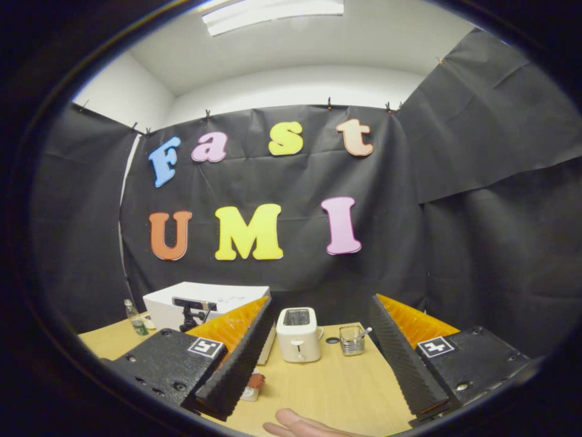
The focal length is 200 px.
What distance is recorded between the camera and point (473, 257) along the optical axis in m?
0.494

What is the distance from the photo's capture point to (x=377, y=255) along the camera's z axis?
2.962 feet

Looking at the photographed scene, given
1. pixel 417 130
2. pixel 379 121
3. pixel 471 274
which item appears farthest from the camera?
pixel 379 121

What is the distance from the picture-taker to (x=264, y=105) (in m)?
1.201

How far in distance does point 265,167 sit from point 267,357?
101.5 cm

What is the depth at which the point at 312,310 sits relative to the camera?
25.48 inches

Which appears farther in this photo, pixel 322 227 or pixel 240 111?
pixel 240 111

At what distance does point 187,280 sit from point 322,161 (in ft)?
3.475

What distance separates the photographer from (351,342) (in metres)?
0.501

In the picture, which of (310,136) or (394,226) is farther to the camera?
(310,136)

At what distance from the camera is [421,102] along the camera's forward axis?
743 mm

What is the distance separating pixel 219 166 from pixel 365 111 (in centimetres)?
104.1

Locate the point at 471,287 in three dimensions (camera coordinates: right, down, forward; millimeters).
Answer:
(702, 312, 474)

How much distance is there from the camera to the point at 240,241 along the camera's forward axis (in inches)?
38.39

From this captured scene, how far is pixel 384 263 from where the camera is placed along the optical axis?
883 millimetres

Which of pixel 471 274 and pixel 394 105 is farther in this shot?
pixel 394 105

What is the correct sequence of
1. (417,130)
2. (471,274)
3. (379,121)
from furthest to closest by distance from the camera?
(379,121) → (417,130) → (471,274)

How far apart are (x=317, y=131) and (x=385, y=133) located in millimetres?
428

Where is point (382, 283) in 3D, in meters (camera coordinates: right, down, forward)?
(0.454, 0.377, 0.859)

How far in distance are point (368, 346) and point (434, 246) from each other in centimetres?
61.7

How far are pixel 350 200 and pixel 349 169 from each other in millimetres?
213

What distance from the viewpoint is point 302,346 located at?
46.3 centimetres

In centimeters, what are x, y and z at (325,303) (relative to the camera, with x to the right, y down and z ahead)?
(16.2, 48.4, 88.8)
